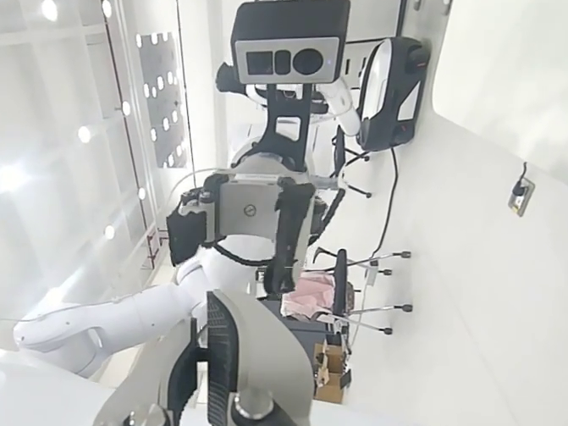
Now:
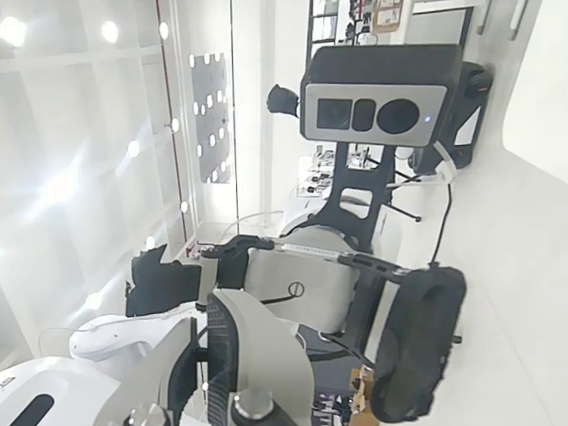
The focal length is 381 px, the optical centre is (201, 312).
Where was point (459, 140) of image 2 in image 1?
[401, 115]
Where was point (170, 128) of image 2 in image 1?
[121, 111]
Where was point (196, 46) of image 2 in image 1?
[142, 24]
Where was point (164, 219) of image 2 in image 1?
[122, 207]
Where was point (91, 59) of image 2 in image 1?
[31, 39]
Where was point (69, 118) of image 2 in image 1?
[11, 103]
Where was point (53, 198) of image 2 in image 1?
[1, 190]
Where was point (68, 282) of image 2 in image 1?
[26, 277]
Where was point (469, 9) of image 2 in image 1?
out of view
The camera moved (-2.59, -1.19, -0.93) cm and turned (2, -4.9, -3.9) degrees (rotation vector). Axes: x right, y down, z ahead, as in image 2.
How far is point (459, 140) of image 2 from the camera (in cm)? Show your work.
Same point in image 1: (401, 115)
Lens distortion: small
With the camera's turn undone = (401, 115) rotated by (-2, 4.9, 3.9) degrees = (454, 137)
Disparity in x = 454 − 459 = -5 px, too small to triangulate
Depth ≈ 268.7 cm
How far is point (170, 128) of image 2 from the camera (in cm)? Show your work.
Same point in image 1: (121, 111)
Lens distortion: small
With the camera's turn undone = (121, 111) rotated by (-2, 4.9, 3.9) degrees = (168, 126)
Disparity in x = 168 − 170 = -2 px, too small to triangulate
Depth ≈ 660.4 cm
